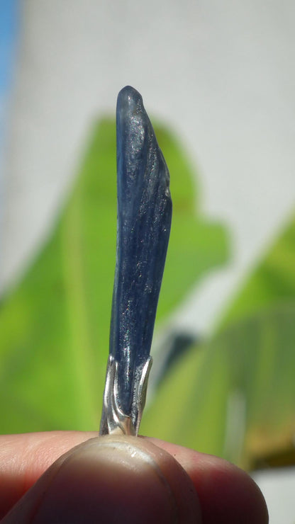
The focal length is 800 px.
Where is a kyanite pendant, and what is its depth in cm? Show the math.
Position in the image: (134, 264)
Edges: (125, 431), (137, 91)
Span in pixels = √((137 − 125)² + (431 − 91)²) = 340 px
Physical span ≈ 3.6 cm
Distance = focal length × physical span / span in pixels = 800 × 3.6 / 340 = 8.5 cm
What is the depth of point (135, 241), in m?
0.084
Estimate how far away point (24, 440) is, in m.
0.101
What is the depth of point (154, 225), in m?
0.084
